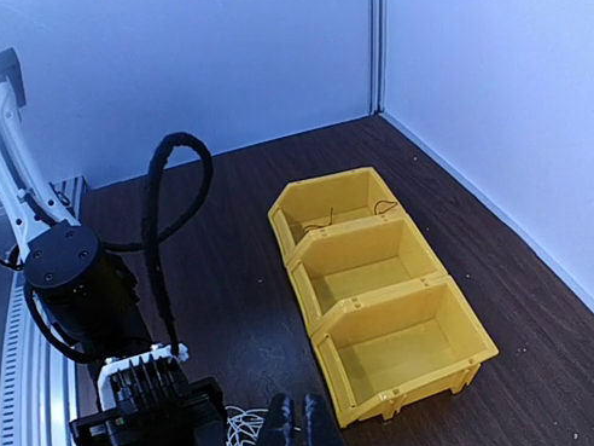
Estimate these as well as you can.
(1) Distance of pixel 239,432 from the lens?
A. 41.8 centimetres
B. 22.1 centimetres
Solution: A
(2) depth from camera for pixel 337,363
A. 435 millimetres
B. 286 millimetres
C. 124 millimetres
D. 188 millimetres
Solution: A
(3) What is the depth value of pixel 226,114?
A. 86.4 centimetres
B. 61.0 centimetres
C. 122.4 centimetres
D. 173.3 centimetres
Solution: A
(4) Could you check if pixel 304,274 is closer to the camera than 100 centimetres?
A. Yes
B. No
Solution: A
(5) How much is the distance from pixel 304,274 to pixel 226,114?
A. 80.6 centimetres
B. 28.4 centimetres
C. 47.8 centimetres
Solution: C
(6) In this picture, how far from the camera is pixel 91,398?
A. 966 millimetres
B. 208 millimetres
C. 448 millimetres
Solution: C
